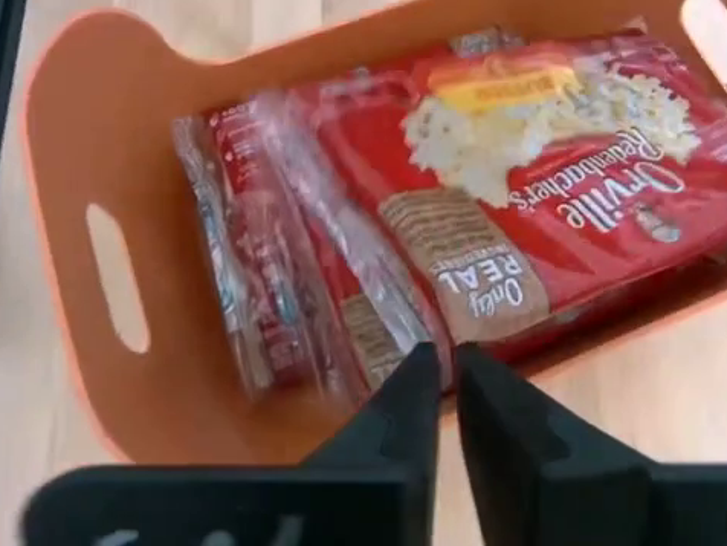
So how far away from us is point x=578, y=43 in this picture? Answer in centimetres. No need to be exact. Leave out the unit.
19
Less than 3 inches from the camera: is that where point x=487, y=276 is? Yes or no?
No
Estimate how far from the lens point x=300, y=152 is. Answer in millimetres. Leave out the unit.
180
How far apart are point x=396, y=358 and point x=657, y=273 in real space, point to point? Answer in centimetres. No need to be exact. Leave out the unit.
9
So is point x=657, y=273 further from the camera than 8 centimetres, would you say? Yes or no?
Yes
